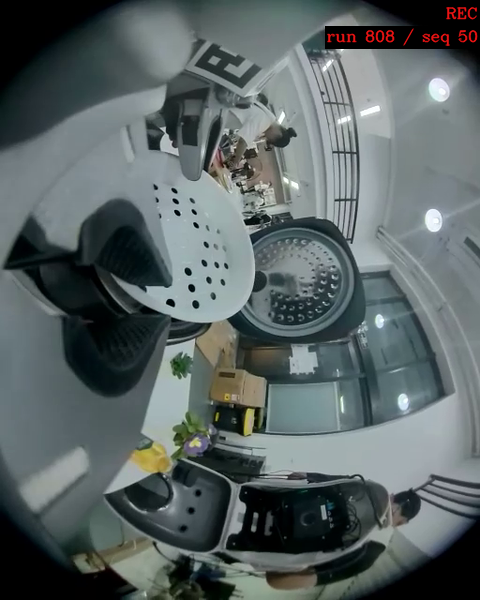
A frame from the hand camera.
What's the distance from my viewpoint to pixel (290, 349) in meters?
2.69 m

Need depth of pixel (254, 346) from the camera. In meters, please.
2.97 m

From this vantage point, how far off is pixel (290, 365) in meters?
2.49 m

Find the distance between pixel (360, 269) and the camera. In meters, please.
3.08 m

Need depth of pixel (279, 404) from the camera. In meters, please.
2.13 m

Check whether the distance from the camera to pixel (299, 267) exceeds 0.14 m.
Yes

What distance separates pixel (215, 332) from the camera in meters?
2.15 m

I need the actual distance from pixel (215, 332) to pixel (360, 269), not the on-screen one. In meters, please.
4.00 m

